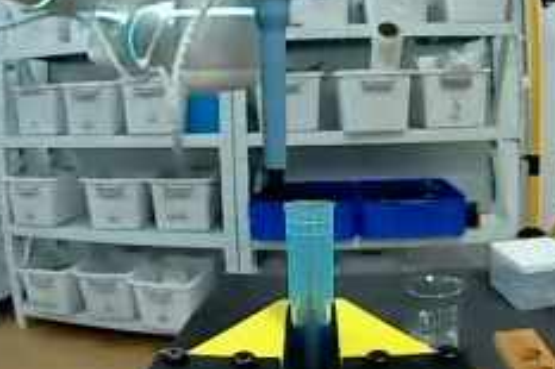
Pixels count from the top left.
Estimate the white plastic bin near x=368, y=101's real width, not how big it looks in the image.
Roughly 10.3 in

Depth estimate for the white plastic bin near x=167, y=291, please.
Roughly 77.8 in

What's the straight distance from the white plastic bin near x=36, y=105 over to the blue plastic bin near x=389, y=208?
Roughly 64.9 in

